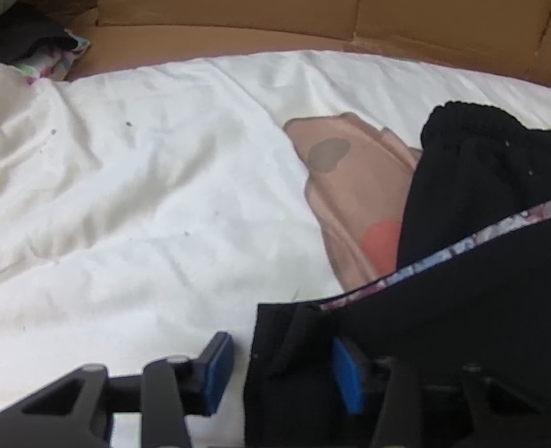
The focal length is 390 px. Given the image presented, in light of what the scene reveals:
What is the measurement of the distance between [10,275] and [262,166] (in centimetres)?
13.4

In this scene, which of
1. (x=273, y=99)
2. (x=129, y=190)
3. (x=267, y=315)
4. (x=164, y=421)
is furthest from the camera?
(x=273, y=99)

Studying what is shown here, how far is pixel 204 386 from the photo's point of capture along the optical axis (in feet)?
0.32

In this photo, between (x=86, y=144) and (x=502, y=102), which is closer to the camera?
(x=86, y=144)

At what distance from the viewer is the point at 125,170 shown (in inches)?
7.29

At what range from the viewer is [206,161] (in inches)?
7.67

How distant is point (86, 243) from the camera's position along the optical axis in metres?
0.16

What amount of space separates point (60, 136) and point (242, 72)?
0.12 meters

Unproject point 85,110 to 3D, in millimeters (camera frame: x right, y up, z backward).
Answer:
(-116, 71, -211)

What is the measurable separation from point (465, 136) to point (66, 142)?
0.21 meters

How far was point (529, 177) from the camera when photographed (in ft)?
0.54

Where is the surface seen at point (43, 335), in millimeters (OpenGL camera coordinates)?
(-97, -44, -136)

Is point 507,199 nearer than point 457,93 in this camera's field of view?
Yes

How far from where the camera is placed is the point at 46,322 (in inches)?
5.47

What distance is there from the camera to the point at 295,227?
6.89 inches

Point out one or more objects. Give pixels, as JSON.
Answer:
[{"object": "black knit garment", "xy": [520, 311]}]

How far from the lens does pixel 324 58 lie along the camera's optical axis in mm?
264

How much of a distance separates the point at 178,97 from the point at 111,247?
106 mm
